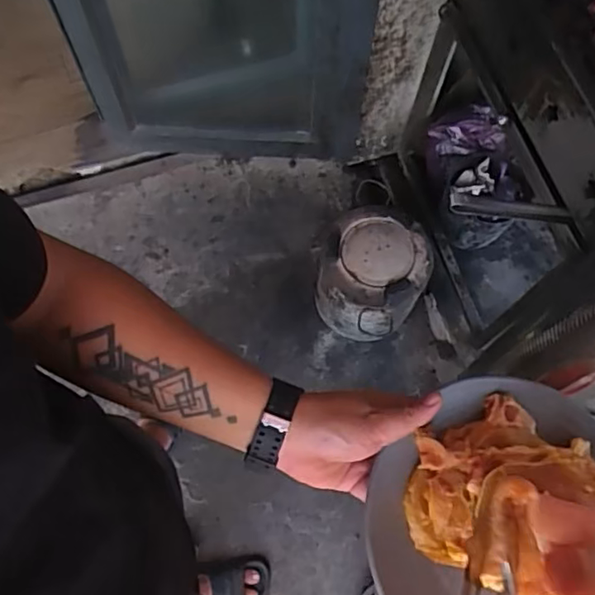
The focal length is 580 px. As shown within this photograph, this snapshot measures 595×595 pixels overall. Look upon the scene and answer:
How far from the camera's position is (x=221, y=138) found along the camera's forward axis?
68.70 inches

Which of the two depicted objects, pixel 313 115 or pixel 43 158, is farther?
pixel 43 158

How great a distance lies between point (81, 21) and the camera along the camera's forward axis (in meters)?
1.426

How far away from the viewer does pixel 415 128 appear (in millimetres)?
1757

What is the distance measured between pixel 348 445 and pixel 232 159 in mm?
1510

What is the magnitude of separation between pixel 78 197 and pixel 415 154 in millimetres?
1034

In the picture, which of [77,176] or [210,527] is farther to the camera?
[77,176]

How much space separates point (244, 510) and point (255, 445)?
1173 mm

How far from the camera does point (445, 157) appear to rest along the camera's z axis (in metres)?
1.609

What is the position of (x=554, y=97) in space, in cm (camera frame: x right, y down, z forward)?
(43.2, -33.7, 97.4)

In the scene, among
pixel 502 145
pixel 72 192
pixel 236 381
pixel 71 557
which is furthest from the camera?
pixel 72 192

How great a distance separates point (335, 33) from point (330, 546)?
130.6 cm

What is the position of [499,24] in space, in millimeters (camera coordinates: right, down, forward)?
(391, -529, 1122)

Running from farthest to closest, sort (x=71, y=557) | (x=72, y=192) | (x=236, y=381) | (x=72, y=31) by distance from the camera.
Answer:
(x=72, y=192) → (x=72, y=31) → (x=236, y=381) → (x=71, y=557)

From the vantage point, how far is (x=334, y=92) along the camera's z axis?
161.1 centimetres

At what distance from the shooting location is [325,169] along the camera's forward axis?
1903 mm

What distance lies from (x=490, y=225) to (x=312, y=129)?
581 millimetres

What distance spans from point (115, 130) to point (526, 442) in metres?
1.692

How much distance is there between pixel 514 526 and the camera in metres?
0.418

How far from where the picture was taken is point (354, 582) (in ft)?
4.785

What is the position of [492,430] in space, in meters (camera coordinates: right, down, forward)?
(0.166, 0.113, 0.494)

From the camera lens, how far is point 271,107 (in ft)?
5.596

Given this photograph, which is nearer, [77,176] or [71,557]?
[71,557]
